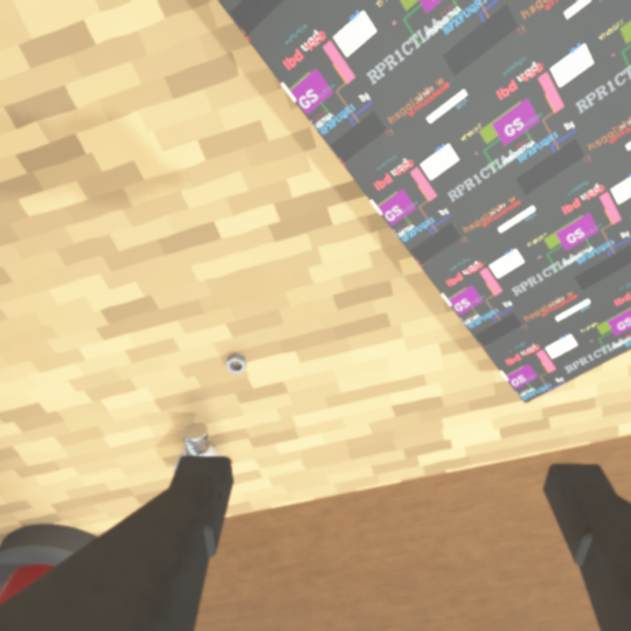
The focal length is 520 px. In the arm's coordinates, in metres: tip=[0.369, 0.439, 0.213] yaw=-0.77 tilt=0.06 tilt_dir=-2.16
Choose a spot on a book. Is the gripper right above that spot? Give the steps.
Book: pixel (549, 156)
Going straight down, the gripper lands at: (361, 203)
Gap right in the image ≈ 0.069 m
Gap up in the image ≈ 0.028 m
Image right, in the arm's axes = (cos(yaw), sin(yaw)) = (cos(-0.77), sin(-0.77)) = (0.718, -0.696)
Image up, in the arm's axes = (-sin(yaw), cos(yaw)) = (0.696, 0.718)
Move = gap right × image right + gap up × image up = 0.069 × (0.718, -0.696) + 0.028 × (0.696, 0.718) = (0.069, -0.028) m
Goal = tip + move = (0.369, 0.439) + (0.069, -0.028) = (0.438, 0.411) m
Distance to move = √(0.069² + (-0.028)²) = 0.074 m
Lined up (within 0.02 m)? 0.074 ≥ 0.02, so no
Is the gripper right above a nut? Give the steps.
Nut: pixel (234, 367)
Going straight down, the gripper lands at: (361, 203)
Gap right in the image ≈ -0.066 m
Gap up in the image ≈ -0.093 m
Image right, in the arm's axes = (cos(yaw), sin(yaw)) = (cos(-0.77), sin(-0.77)) = (0.718, -0.696)
Image up, in the arm's axes = (-sin(yaw), cos(yaw)) = (0.696, 0.718)
Move = gap right × image right + gap up × image up = -0.066 × (0.718, -0.696) + (-0.093) × (0.696, 0.718) = (-0.112, -0.021) m
Goal = tip + move = (0.369, 0.439) + (-0.112, -0.021) = (0.257, 0.418) m
Distance to move = √((-0.112)² + (-0.021)²) = 0.114 m
Lined up (within 0.02 m)? 0.114 ≥ 0.02, so no
